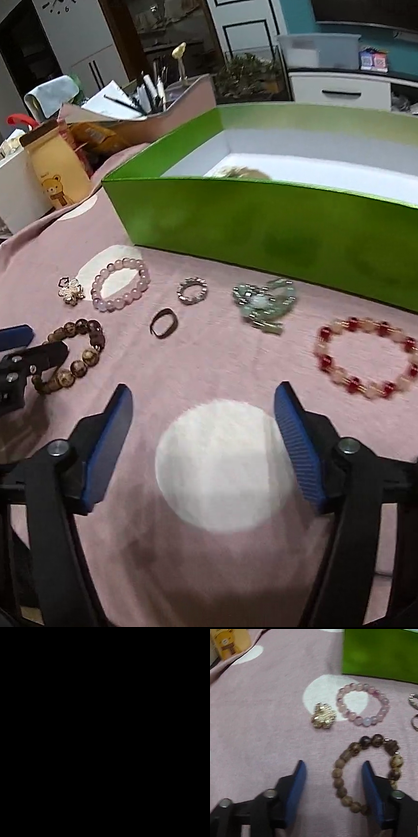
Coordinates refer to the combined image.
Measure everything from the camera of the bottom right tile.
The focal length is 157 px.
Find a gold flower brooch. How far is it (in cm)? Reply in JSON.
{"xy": [323, 716], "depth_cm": 14.3}
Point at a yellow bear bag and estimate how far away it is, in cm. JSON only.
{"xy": [227, 631], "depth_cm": 18.8}
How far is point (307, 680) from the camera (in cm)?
18.8
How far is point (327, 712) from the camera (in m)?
0.145
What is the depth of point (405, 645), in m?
0.145
